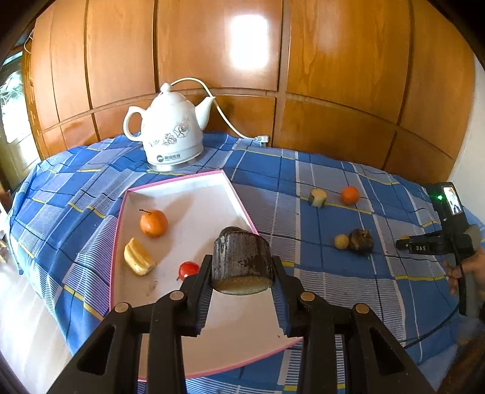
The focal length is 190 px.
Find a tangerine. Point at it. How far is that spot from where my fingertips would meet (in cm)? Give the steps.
Where the fingertips would meet: pixel (240, 259), depth ≈ 13.1 cm
Tangerine: pixel (153, 222), depth ≈ 23.4 cm
Ahead = object depth − fingertip depth = 23.4 − 13.1 = 10.3 cm
Right of the fingertips ≈ -11.9 cm
Down from the fingertips ≈ -1.9 cm
Straight-line distance = √(ahead² + right² + down²) = √(10.3² + (-11.9)² + (-1.9)²) = 15.9 cm
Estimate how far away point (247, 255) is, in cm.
9.5
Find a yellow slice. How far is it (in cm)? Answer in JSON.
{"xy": [138, 257], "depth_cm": 19.6}
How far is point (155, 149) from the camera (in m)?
0.360
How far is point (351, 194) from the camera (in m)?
0.315
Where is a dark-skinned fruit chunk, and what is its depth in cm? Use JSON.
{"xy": [241, 261], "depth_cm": 9.3}
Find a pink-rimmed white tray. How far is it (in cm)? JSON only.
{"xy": [181, 194], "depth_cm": 32.3}
